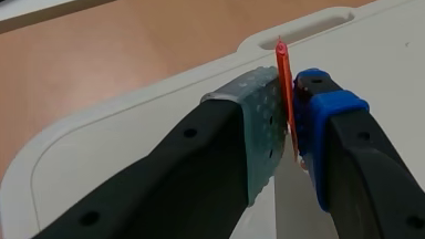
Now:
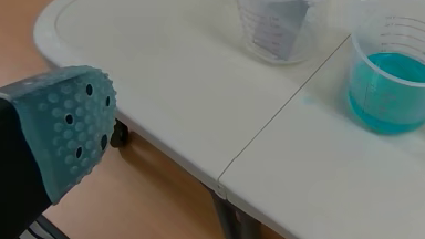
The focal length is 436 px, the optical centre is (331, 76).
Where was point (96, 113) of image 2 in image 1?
on the gripper
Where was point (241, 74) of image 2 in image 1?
out of view
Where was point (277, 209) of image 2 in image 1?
out of view
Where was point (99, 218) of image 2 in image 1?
out of view
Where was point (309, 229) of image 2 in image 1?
out of view
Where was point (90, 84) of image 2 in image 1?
on the gripper
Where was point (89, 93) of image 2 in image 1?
on the gripper
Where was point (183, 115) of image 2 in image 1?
out of view
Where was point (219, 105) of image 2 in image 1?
out of view
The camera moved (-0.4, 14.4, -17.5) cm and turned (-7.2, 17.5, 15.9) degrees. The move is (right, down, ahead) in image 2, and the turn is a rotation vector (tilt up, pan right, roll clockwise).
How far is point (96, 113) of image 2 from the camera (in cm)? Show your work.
In image 1: it moves with the camera, so can't triangulate
Depth ~ 10.3 cm
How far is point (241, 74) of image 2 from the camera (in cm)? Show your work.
In image 1: out of view, so can't triangulate
Depth ~ 40.4 cm
